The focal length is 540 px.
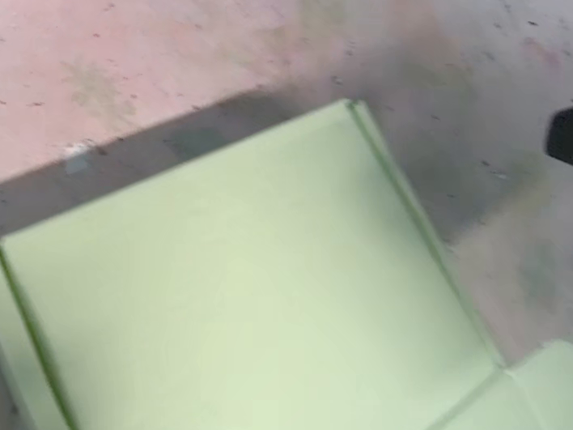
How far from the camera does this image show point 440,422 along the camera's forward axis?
20.6 cm

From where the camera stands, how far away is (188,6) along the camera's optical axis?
258 mm

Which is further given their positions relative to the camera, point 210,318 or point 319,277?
point 319,277

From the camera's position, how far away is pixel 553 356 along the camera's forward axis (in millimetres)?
244

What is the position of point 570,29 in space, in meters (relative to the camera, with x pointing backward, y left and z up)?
(-0.440, -0.166, 0.112)

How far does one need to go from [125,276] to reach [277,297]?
0.050 m

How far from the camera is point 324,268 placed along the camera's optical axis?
0.644 ft

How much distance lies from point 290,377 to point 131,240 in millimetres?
61

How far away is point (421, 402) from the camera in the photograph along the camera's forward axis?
0.202 m

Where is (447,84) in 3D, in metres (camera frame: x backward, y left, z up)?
(-0.349, -0.078, 0.066)

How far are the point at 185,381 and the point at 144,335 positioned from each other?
16 millimetres

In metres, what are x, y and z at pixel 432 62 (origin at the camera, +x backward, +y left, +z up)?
(-0.348, -0.071, 0.078)

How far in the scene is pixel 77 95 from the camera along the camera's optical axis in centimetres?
20.8

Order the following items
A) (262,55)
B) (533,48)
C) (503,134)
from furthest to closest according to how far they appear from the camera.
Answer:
(533,48)
(503,134)
(262,55)

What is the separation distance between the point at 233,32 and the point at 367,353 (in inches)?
5.92

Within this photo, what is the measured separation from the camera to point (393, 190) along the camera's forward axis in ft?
0.745

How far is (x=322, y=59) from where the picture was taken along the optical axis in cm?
29.9

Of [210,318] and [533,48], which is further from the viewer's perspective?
[533,48]

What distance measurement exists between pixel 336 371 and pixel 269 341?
0.079 ft

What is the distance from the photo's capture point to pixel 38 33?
20.5 centimetres

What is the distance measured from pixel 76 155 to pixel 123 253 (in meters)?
0.065

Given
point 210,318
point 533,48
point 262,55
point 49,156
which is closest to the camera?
point 210,318
